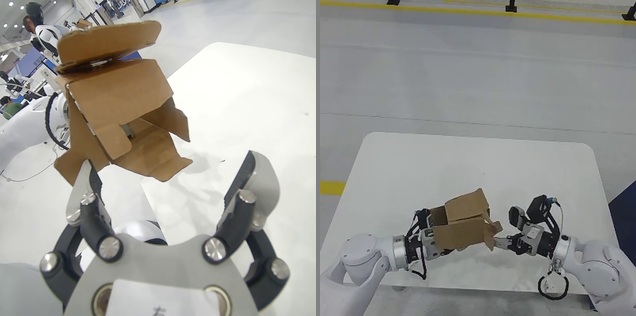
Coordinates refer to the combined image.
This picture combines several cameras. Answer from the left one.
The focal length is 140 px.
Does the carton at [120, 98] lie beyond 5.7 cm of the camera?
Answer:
yes
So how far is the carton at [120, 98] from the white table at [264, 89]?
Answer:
Looks like 43.5 cm.
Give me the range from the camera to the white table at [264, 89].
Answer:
It's roughly 37.3 cm from the lens.
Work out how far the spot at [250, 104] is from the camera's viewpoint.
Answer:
The depth is 37.1 cm.
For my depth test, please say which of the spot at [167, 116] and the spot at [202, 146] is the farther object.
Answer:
I'd go with the spot at [202, 146].
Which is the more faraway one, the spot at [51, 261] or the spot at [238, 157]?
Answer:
The spot at [238, 157] is further.
